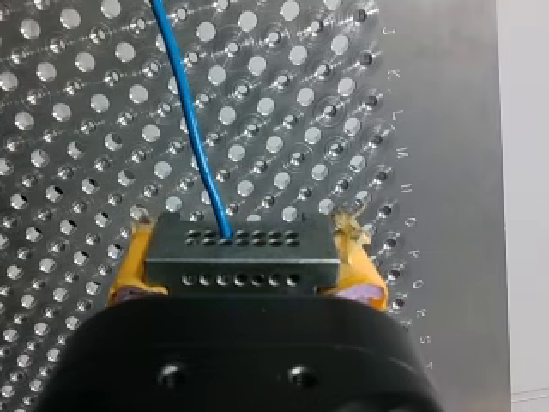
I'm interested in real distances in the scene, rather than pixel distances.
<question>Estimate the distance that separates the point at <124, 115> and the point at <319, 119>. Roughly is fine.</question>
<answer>10 cm</answer>
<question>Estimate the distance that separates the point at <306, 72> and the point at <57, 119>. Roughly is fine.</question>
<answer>13 cm</answer>
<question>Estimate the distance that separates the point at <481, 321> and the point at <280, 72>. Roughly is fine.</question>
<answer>21 cm</answer>
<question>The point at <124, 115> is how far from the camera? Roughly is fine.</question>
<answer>27 cm or so.</answer>
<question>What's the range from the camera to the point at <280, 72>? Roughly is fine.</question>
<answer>Looks like 27 cm.</answer>
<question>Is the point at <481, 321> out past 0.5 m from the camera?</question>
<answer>No.</answer>
